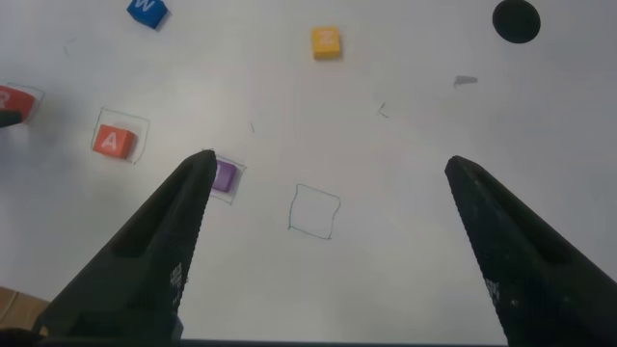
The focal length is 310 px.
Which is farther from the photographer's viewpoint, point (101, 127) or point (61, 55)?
point (61, 55)

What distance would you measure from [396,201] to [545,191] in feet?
0.56

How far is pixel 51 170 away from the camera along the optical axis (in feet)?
1.09

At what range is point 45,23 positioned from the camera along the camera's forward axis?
35.3 cm

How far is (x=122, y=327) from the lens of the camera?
64 millimetres

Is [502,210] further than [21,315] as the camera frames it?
No

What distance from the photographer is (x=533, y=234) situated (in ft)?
0.28

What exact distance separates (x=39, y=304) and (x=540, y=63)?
61.4cm

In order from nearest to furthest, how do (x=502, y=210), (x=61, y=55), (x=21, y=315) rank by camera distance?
(x=502, y=210)
(x=21, y=315)
(x=61, y=55)

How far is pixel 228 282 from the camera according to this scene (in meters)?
0.33

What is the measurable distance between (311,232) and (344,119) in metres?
0.13

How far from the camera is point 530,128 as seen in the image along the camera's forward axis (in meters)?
0.36

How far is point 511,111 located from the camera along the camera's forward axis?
14.21 inches

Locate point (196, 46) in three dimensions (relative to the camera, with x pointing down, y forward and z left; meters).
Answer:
(-0.149, 0.356, 0.125)

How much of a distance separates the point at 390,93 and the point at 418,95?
3.3 cm

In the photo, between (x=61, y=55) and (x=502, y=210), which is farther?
(x=61, y=55)

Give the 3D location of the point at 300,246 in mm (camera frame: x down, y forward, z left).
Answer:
(73, 332, 6)

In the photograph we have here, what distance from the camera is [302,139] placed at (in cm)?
34.7

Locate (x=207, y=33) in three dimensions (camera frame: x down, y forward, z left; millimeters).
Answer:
(-165, 358, 113)

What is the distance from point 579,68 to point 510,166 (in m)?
0.15

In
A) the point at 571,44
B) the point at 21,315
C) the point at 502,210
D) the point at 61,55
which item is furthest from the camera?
the point at 571,44

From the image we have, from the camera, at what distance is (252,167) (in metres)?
0.34

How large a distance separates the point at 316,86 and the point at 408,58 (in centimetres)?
11.3
